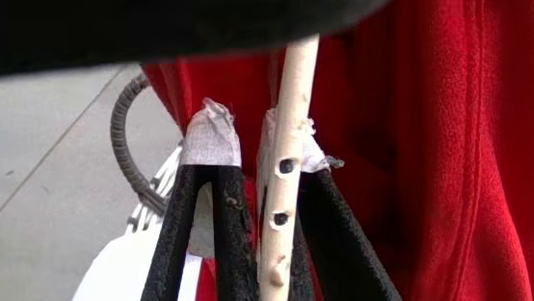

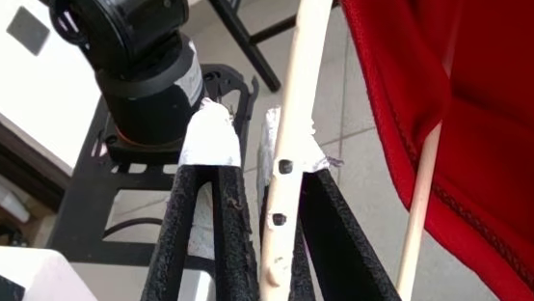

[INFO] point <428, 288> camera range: 86.5 centimetres.
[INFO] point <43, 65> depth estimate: 142.3 centimetres.
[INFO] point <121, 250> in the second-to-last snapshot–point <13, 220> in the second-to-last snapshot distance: 62.1 centimetres.
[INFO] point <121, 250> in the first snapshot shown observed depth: 50.5 centimetres.
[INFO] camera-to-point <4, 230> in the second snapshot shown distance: 163.5 centimetres.
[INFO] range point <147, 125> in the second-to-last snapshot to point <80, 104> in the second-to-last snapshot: 17.4 centimetres.
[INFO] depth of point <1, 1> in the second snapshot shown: 133.9 centimetres.
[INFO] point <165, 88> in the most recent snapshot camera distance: 49.2 centimetres.
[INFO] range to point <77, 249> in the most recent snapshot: 50.1 centimetres.
